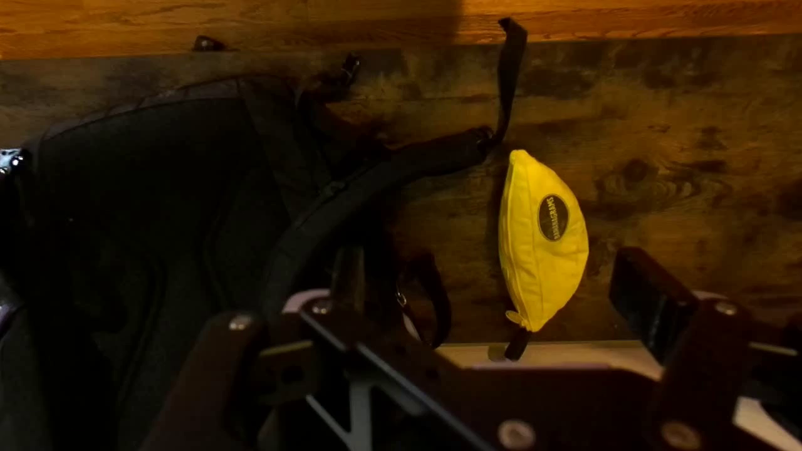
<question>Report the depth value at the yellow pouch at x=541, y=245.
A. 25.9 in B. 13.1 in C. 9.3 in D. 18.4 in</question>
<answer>D.</answer>
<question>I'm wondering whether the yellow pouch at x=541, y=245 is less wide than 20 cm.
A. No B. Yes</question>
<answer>B.</answer>
